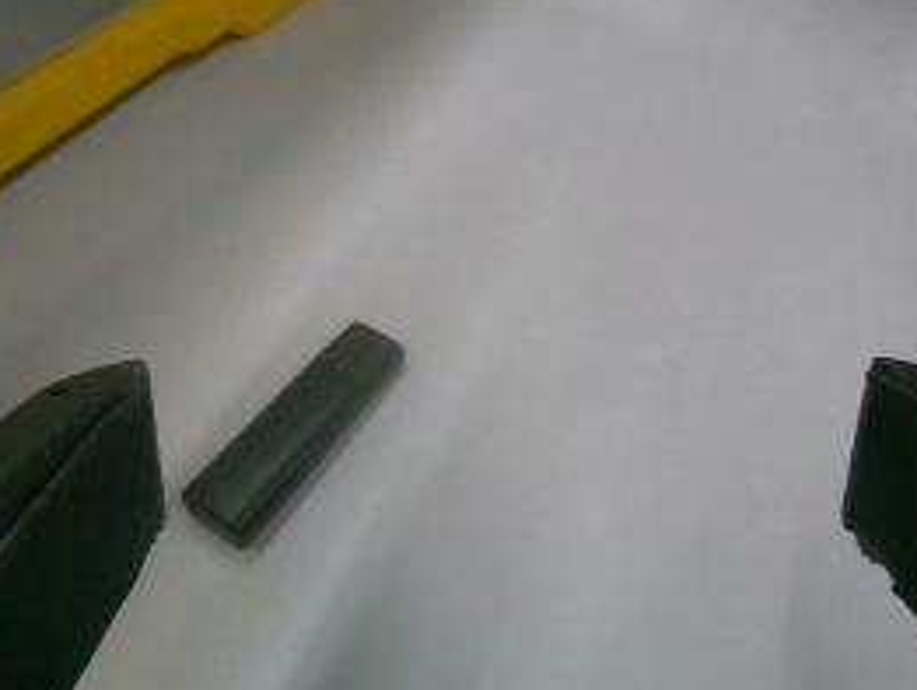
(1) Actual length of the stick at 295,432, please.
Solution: about 6.2 cm
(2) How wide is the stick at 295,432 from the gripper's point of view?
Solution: about 1.8 cm
